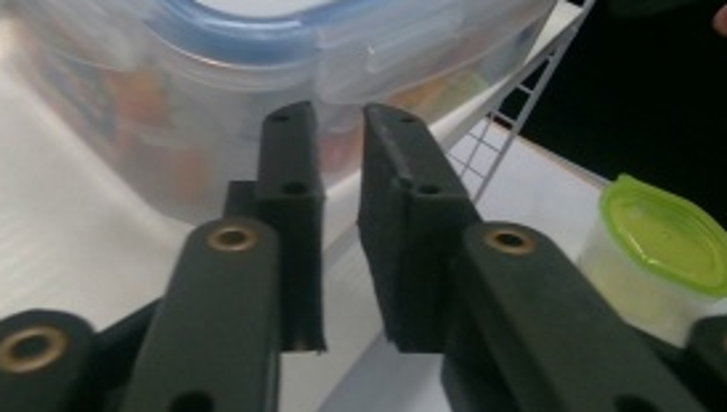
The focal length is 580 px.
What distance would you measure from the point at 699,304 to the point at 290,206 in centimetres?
46.5

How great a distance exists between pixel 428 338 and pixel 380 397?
0.943 ft

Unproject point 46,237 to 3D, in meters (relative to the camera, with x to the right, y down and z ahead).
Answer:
(-0.200, 0.021, 0.345)

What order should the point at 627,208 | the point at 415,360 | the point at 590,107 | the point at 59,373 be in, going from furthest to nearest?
the point at 590,107 > the point at 627,208 > the point at 415,360 > the point at 59,373

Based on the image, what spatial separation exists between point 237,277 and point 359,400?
0.307 meters

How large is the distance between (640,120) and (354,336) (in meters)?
0.612

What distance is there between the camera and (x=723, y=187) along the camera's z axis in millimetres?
795

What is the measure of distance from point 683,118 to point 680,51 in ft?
0.286

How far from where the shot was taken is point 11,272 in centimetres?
32.4

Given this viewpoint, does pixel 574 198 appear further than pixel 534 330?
Yes

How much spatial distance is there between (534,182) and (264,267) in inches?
20.39

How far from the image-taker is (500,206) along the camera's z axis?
0.516 m

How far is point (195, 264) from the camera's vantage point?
2.67 inches

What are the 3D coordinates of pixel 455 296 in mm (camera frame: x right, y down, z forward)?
(12, 12, 80)

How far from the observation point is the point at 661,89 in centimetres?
77.2

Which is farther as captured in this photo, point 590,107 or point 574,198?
point 590,107

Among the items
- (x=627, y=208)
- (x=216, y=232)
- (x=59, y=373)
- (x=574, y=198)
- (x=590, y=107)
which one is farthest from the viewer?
(x=590, y=107)

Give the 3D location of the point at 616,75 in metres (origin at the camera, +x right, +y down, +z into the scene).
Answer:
(0.334, -0.174, 0.795)

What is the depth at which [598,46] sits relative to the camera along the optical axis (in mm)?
791

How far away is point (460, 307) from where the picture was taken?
78mm

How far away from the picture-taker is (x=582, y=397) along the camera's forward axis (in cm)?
5.2

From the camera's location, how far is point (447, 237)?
82 millimetres

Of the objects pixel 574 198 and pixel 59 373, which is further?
pixel 574 198
